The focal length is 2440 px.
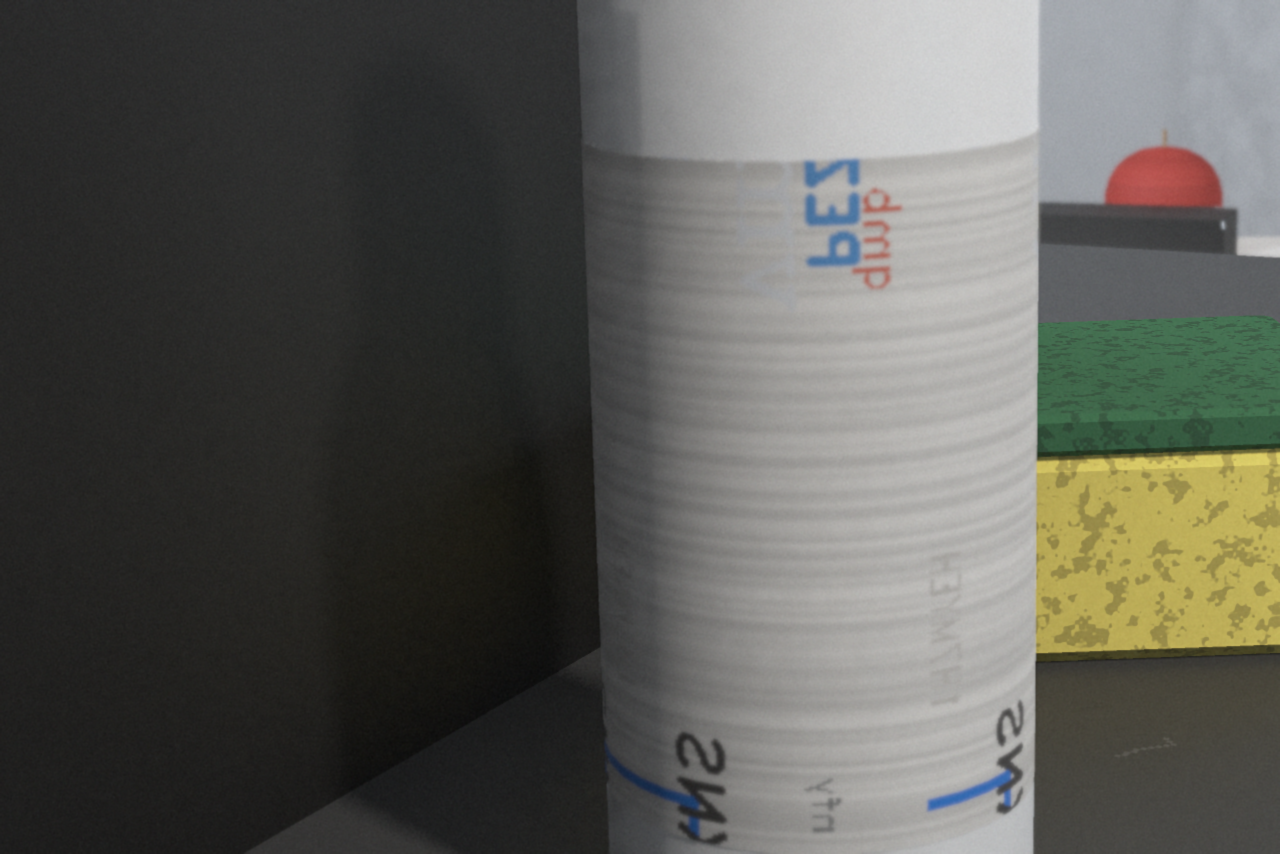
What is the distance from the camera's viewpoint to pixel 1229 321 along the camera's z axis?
0.393 m

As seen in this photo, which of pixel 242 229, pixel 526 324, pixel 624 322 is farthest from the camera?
pixel 526 324

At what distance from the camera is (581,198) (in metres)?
0.342

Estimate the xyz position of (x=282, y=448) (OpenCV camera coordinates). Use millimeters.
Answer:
(-42, 3, 289)

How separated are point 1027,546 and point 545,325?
4.02 inches

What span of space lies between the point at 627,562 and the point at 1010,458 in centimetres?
4.1

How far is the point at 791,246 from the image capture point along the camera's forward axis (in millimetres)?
233

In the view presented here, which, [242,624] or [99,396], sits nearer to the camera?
[99,396]

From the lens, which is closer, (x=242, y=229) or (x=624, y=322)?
(x=624, y=322)

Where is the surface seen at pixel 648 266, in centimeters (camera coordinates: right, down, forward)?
(0.1, -1.6, 24.0)

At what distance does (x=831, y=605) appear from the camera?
241mm

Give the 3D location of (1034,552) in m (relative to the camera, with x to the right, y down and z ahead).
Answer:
(0.042, 0.013, 0.258)

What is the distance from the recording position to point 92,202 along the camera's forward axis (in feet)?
0.844

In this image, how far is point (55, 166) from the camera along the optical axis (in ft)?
0.827

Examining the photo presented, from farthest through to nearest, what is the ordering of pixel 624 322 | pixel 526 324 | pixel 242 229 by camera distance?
pixel 526 324, pixel 242 229, pixel 624 322

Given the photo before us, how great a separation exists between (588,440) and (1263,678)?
10.0 centimetres

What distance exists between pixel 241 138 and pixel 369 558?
0.192 ft

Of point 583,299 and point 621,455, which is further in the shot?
point 583,299

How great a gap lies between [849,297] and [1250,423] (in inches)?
4.78

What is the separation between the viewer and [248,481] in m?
0.284

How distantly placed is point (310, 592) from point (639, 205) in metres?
0.081

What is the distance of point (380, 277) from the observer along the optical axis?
30.3 cm

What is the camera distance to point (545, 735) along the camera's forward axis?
32.4 cm
